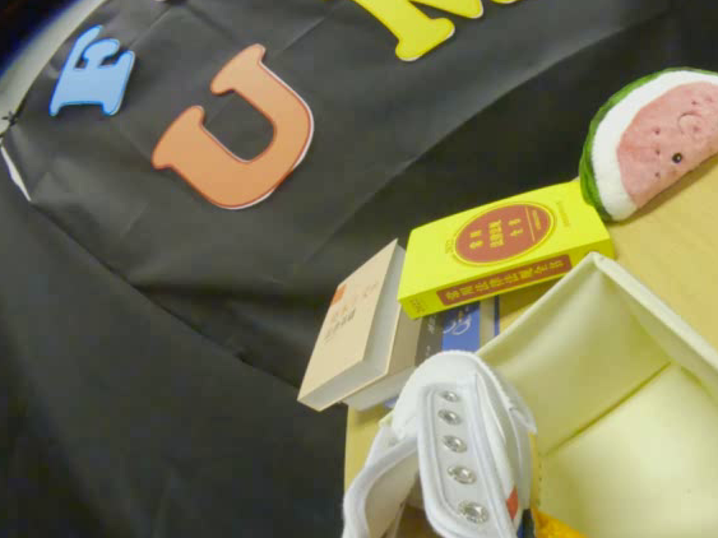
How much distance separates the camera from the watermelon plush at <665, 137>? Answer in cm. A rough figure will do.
36cm
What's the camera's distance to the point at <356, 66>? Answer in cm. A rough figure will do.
66cm
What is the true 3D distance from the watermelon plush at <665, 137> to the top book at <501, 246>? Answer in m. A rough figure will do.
0.26m
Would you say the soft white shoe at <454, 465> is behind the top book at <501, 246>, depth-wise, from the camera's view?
no
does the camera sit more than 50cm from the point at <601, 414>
no
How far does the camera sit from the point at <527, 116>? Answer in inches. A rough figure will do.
26in
